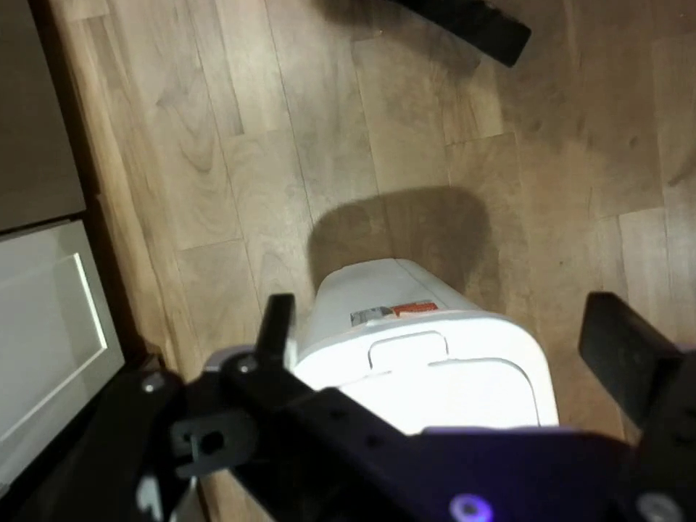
Estimate depth: pixel [82, 161].
A: 110.7 cm B: 210.9 cm

A

Estimate depth: pixel [314, 272].
A: 64.8 cm B: 35.9 cm C: 117.1 cm

C

Estimate depth: pixel [480, 79].
A: 477.9 cm B: 111.4 cm C: 230.8 cm

B

Estimate depth: pixel [504, 302].
A: 225.6 cm B: 425.8 cm C: 119.5 cm

C

Estimate depth: pixel [510, 206].
A: 116.0 cm B: 238.3 cm

A

Estimate depth: pixel [655, 275].
A: 56.4 cm B: 538.3 cm C: 119.7 cm D: 253.8 cm

C

Depth reading at pixel [301, 259]?
A: 252.4 cm B: 116.5 cm

B

